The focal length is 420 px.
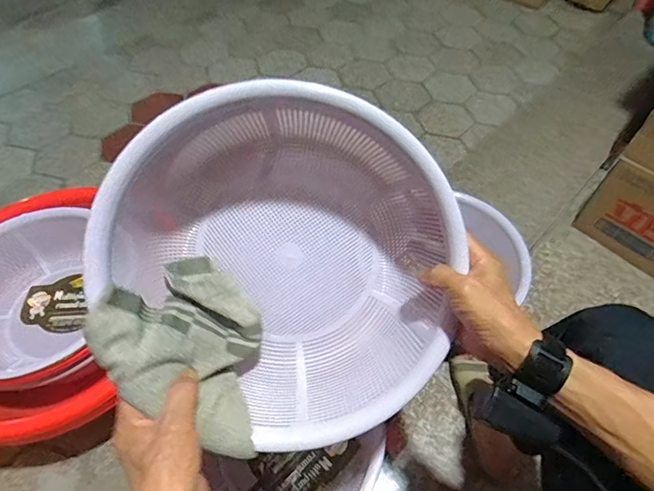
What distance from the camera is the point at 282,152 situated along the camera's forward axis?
0.477 metres

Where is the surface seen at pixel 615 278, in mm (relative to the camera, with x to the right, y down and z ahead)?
(700, 80, 993)

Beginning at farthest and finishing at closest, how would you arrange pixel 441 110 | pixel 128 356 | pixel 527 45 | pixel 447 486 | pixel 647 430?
pixel 527 45 → pixel 441 110 → pixel 447 486 → pixel 128 356 → pixel 647 430

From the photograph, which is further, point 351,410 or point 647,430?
point 351,410

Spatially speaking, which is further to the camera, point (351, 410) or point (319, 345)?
point (319, 345)

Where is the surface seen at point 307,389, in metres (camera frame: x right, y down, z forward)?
(-0.022, 0.165, 0.485)

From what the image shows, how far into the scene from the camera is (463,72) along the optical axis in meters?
1.409

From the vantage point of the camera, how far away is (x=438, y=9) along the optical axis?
1.646 metres

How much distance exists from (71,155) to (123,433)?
1119mm

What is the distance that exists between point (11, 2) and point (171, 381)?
6.981 ft

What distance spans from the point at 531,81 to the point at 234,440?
1.452 meters

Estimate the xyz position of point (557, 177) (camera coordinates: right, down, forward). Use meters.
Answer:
(0.619, -0.184, 1.108)

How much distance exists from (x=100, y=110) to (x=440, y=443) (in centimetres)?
136.6

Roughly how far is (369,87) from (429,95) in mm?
203

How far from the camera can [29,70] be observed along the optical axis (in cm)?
148.0

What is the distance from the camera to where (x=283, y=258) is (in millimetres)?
522

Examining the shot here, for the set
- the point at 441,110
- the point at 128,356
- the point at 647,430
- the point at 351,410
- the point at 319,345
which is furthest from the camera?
the point at 441,110

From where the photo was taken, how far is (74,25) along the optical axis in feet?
5.559

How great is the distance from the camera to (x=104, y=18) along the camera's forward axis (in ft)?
5.646

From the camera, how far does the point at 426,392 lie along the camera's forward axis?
2.782ft

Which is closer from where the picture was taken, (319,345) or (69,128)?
(319,345)

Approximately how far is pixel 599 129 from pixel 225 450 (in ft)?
4.361

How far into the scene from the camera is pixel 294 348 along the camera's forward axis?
0.525 m
